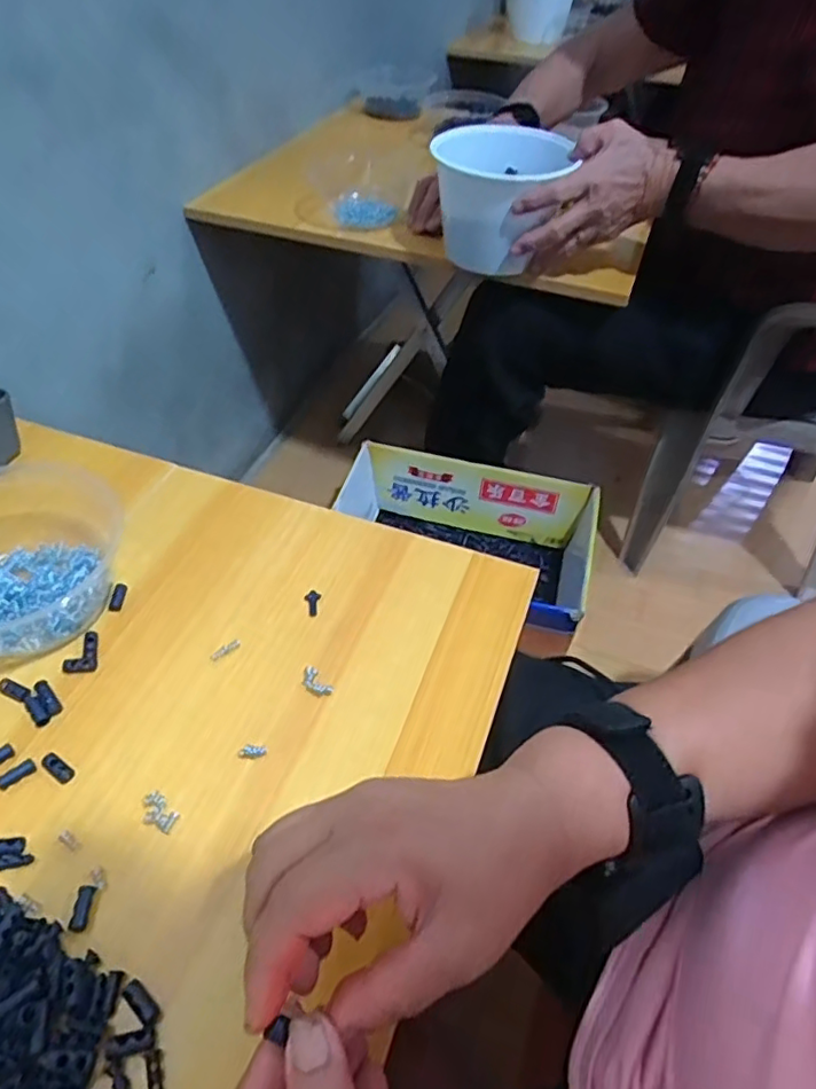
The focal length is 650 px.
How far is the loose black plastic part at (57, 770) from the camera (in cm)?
35.5
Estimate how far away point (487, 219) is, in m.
0.710
